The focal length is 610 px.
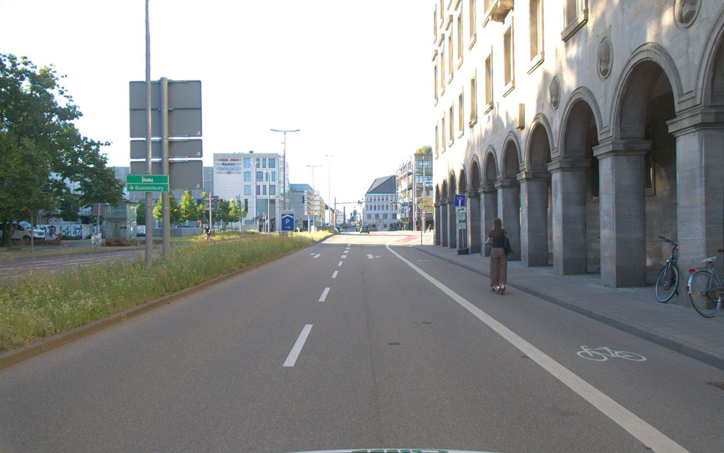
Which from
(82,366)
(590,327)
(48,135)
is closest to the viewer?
(82,366)

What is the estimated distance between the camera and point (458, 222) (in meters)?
36.3

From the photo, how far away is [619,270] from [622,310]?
378 cm

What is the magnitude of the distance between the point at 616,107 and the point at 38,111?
1794 inches

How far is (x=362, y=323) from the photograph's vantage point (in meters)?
9.68

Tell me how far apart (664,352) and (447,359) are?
289cm

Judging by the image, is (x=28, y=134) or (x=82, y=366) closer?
(x=82, y=366)

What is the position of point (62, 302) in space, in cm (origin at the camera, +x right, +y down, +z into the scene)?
(-499, 124, 993)

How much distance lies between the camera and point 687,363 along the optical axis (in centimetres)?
710

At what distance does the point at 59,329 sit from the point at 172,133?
9691 millimetres

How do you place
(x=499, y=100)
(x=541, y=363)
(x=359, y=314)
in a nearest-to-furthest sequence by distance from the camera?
(x=541, y=363) → (x=359, y=314) → (x=499, y=100)

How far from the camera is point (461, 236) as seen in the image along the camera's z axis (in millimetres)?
35938

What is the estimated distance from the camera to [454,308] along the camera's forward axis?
1174cm

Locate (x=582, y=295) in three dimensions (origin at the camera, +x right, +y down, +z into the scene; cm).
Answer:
(449, 145, 1277)

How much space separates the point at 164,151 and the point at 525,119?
480 inches

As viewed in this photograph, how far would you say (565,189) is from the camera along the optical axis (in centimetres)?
1764

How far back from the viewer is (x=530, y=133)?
20785 mm

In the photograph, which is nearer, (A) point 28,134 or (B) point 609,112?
(B) point 609,112

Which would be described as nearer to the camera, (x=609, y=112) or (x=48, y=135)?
(x=609, y=112)

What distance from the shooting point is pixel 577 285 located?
14602 millimetres

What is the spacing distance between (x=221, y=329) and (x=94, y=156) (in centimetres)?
4606

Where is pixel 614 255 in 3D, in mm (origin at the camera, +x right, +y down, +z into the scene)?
(5756, 711, 14216)

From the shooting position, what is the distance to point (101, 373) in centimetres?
625
